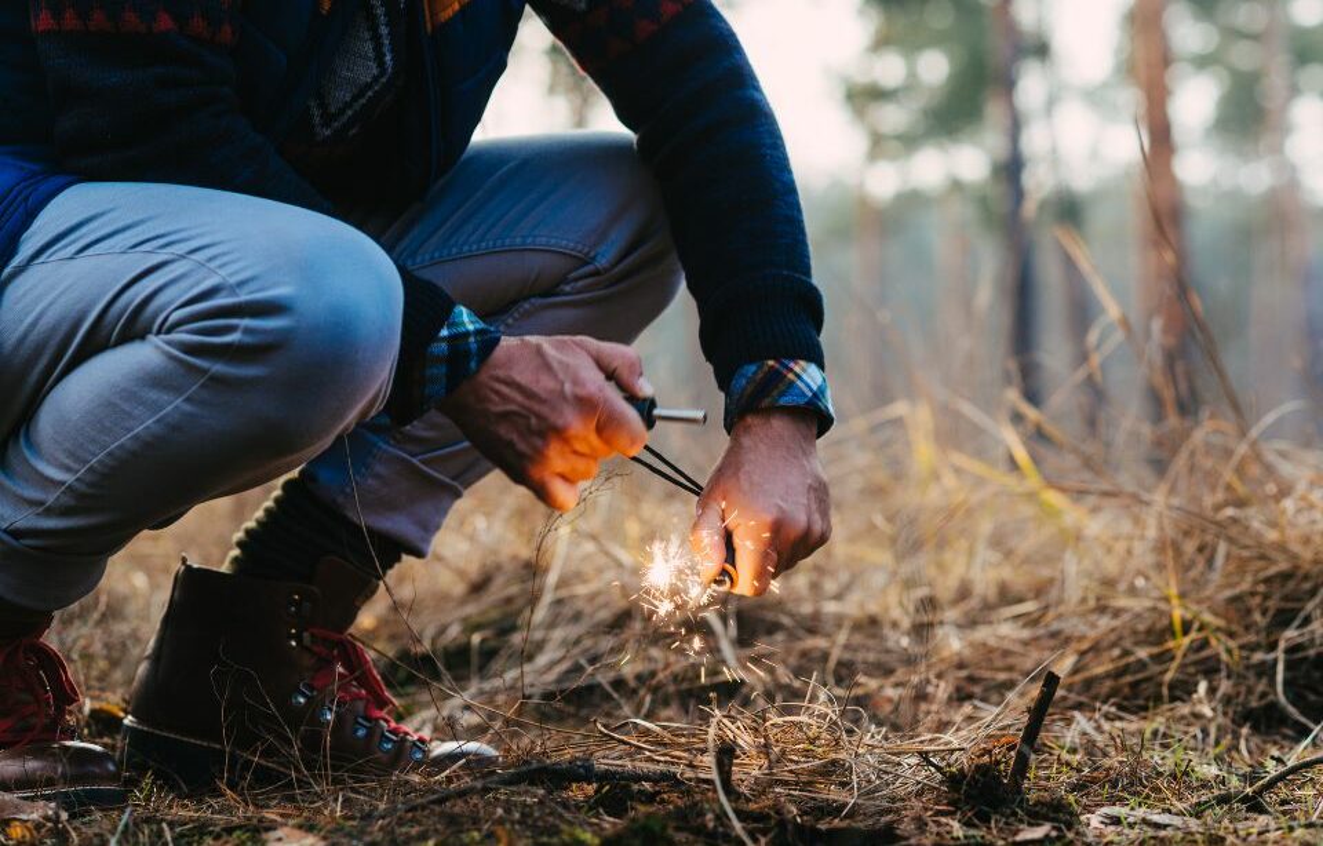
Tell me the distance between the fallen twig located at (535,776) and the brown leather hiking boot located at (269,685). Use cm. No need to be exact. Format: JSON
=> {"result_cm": 28}
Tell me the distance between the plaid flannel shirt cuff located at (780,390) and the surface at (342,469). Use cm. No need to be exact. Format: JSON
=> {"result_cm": 39}
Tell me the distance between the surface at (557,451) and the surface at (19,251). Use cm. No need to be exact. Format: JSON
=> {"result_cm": 41}
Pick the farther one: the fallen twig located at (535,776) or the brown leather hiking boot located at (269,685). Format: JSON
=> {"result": "brown leather hiking boot"}
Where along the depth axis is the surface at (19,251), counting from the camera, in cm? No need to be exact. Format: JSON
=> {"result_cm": 108}
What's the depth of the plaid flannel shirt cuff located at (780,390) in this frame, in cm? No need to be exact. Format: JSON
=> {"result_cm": 118}
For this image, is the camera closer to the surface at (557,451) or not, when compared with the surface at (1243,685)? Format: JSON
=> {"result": true}
